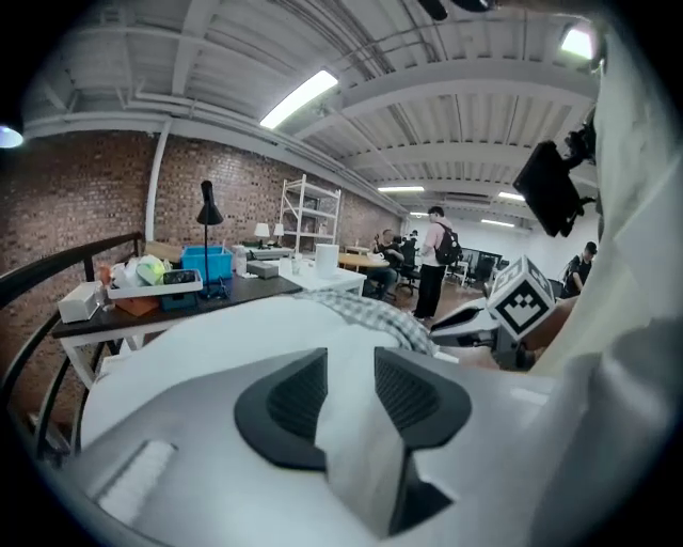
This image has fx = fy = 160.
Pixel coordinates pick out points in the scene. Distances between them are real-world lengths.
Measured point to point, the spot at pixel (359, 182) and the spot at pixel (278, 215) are 2.36 m apart.
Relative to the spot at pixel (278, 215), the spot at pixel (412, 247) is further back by 0.64 m.
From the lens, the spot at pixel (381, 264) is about 2.15 m away.
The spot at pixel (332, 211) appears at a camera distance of 3.96 m.
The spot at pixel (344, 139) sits 2.69 m from the camera.
